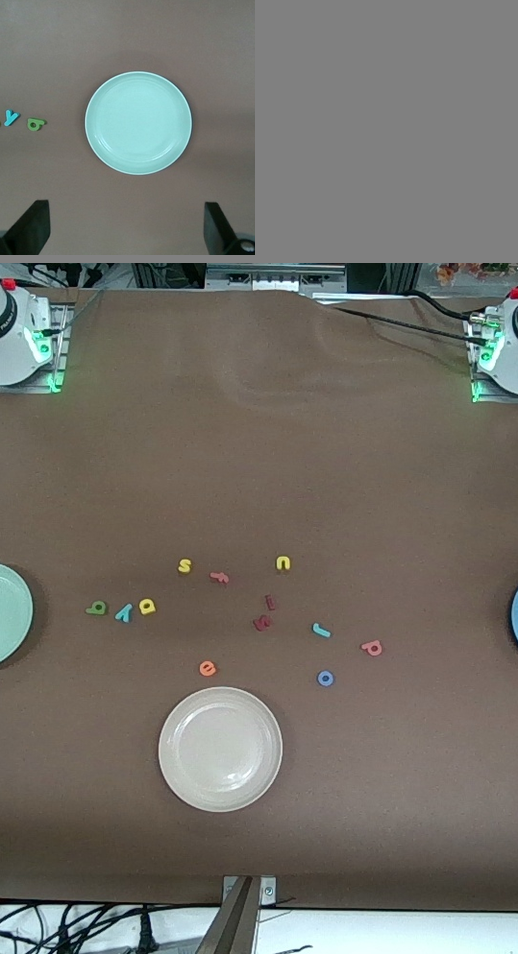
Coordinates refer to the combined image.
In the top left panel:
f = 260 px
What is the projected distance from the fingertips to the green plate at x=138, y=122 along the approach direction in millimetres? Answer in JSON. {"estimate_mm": 351}
